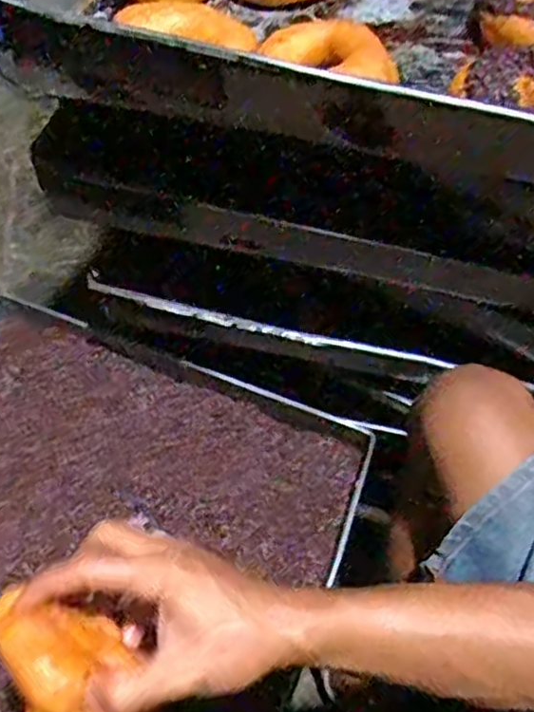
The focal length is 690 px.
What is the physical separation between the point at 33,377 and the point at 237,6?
0.437 m

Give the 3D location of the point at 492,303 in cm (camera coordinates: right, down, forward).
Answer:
(18.4, -4.3, 56.1)

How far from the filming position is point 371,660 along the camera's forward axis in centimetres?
39.7

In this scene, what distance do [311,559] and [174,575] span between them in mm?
291

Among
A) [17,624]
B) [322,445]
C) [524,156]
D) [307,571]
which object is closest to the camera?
[17,624]

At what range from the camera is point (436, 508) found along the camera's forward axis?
606mm

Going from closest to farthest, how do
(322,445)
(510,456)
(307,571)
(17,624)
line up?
(17,624) → (510,456) → (307,571) → (322,445)

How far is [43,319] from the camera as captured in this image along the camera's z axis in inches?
30.67

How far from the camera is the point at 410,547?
61.2cm

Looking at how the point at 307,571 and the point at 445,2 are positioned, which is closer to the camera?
the point at 445,2

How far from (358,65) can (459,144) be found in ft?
0.308

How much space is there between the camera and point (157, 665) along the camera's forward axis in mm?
376

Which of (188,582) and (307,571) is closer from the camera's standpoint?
(188,582)

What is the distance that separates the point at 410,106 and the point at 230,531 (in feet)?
1.448

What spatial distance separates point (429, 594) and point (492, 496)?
105 mm

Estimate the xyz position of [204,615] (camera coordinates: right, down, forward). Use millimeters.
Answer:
(-35, 145, 385)

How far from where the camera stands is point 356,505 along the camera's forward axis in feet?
2.088

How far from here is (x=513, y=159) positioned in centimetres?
42.6

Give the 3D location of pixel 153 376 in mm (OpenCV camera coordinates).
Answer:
(-125, 23, 760)

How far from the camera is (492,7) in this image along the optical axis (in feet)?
1.616

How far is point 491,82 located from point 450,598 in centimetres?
31.5

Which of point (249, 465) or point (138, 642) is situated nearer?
point (138, 642)

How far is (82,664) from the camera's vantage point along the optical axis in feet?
1.276
